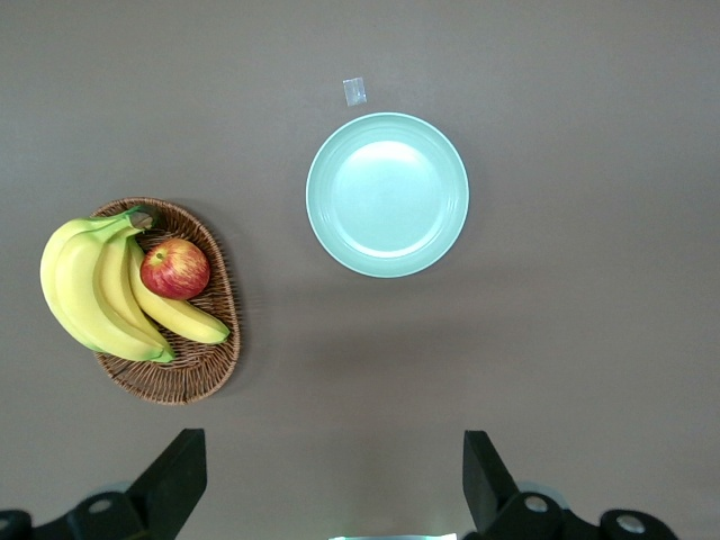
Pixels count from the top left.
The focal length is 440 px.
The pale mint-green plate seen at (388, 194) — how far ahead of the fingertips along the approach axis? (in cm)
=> 39.1 centimeters
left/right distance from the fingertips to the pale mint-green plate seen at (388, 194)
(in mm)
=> Right: 41 millimeters
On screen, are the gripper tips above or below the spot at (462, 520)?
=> Above
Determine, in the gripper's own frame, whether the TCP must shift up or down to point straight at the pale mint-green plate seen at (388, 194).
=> Up
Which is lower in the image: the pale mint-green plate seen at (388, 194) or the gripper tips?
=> The gripper tips
